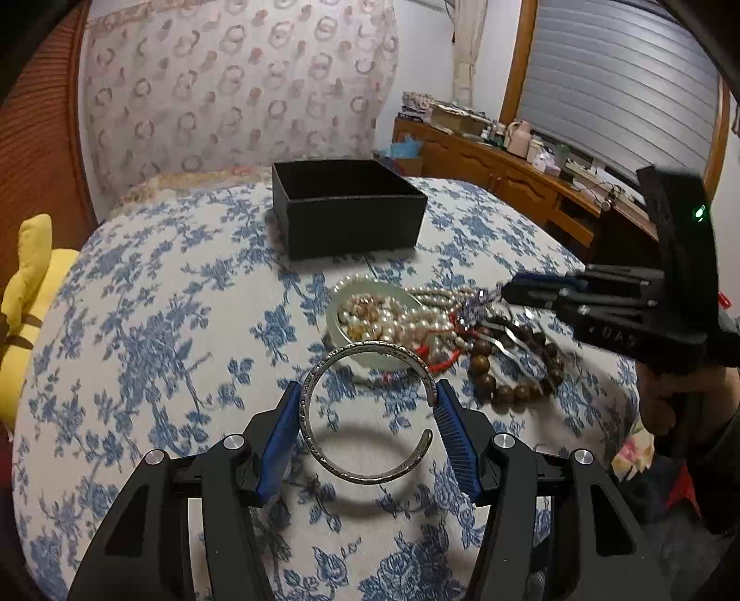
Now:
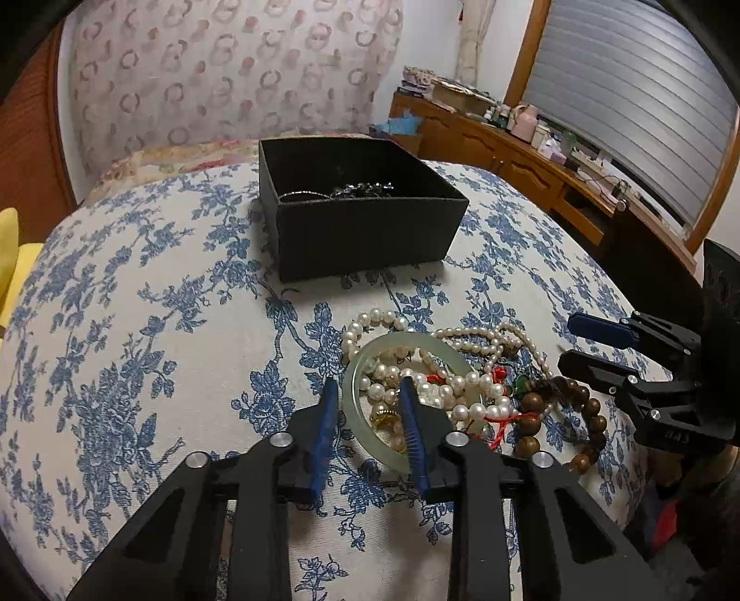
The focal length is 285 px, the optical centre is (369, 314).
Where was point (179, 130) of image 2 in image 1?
[192, 157]
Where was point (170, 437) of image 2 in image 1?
[201, 352]
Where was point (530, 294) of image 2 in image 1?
[491, 270]
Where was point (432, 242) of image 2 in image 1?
[402, 231]
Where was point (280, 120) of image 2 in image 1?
[287, 149]
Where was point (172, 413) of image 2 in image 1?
[204, 338]
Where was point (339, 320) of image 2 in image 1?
[330, 282]
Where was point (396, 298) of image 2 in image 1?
[374, 270]
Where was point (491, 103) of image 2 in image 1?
[487, 122]
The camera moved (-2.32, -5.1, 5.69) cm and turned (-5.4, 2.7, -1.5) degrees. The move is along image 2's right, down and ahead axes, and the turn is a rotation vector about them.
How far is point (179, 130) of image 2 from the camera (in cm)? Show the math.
Same point in image 1: (192, 157)
Lens distortion: too large to triangulate
Estimated depth ≈ 125.8 cm
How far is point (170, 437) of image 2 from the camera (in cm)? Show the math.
Same point in image 1: (201, 352)
Lens distortion: too large to triangulate
Estimated depth ≈ 10.0 cm
